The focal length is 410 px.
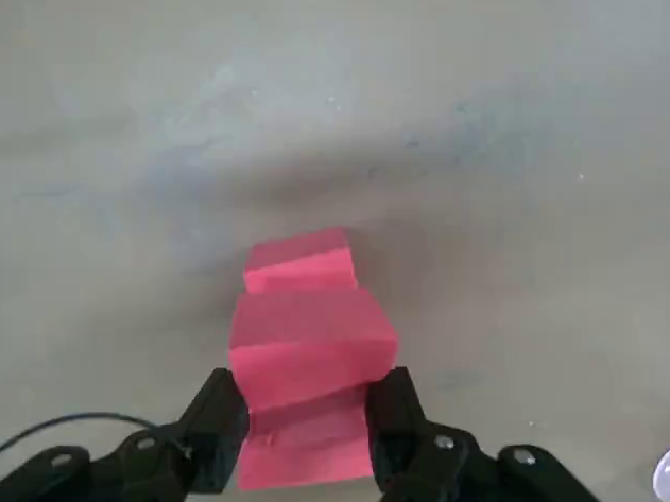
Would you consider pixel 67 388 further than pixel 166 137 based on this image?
Yes

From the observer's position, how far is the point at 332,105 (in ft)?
0.882

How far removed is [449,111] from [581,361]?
0.234 meters

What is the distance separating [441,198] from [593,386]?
0.218 meters

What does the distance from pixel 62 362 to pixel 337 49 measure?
28.9 cm

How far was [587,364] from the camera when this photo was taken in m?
0.339

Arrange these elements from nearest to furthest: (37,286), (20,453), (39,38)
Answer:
1. (39,38)
2. (37,286)
3. (20,453)

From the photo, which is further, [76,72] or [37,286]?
[37,286]

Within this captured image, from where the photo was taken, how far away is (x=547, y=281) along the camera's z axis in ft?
1.037

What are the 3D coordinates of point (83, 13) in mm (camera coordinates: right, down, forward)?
(-148, -140, 242)

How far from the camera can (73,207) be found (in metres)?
0.268

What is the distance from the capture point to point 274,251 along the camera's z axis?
263 mm

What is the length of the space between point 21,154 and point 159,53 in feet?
0.354

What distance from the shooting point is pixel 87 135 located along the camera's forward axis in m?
0.258

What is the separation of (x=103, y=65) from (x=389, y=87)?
17.8 centimetres

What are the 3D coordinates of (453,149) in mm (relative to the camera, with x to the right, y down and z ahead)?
(82, -71, 284)

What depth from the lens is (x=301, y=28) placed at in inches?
10.06

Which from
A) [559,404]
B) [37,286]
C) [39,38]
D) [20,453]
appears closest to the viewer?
[39,38]

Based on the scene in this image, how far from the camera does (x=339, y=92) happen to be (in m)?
0.267

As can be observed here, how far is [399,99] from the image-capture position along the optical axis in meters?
0.272

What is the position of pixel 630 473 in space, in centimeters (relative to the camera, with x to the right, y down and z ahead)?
(27.3, 20.6, 37.3)

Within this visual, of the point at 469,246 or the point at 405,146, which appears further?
the point at 469,246

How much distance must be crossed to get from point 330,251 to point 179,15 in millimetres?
169
